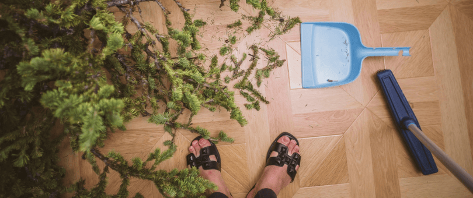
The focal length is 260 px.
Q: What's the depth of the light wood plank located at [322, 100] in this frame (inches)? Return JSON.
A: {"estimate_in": 31.3}
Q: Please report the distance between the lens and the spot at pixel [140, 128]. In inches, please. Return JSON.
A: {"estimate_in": 31.4}
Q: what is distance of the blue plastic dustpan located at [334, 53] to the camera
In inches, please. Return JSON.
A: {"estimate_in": 31.6}
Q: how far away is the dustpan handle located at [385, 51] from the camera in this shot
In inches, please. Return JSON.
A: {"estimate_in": 29.1}
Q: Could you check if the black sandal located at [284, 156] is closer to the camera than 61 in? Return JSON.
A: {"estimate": true}
